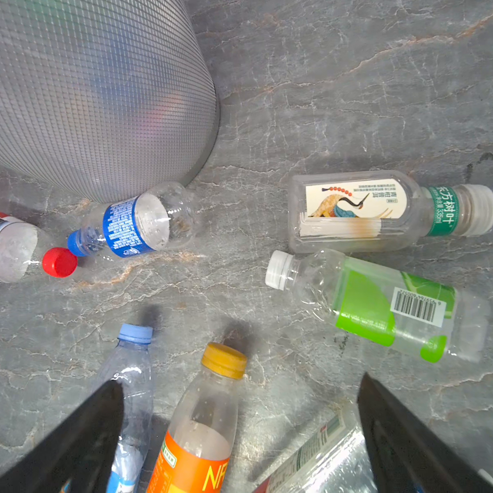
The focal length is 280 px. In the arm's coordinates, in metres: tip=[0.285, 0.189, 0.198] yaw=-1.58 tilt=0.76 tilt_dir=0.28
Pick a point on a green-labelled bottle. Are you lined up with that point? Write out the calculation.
Green-labelled bottle: at (388, 305)
Where the gripper would land, going straight down: (286, 343)
Error right in the picture ≈ 0.081 m
Error up in the picture ≈ 0.031 m
Picture right, in the arm's axes = (cos(yaw), sin(yaw)) = (cos(-1.58), sin(-1.58)) = (-0.009, -1.000)
Picture up, in the arm's axes = (-sin(yaw), cos(yaw)) = (1.000, -0.009)
Move = error right · picture right + error up · picture up = 0.081 · (-0.009, -1.000) + 0.031 · (1.000, -0.009) = (0.030, -0.081) m
Goal = tip + move = (0.285, 0.189) + (0.030, -0.081) = (0.315, 0.108) m
Distance to move = √(0.030² + (-0.081)²) = 0.086 m
Lined up (within 0.02 m)? 0.086 ≥ 0.02, so no
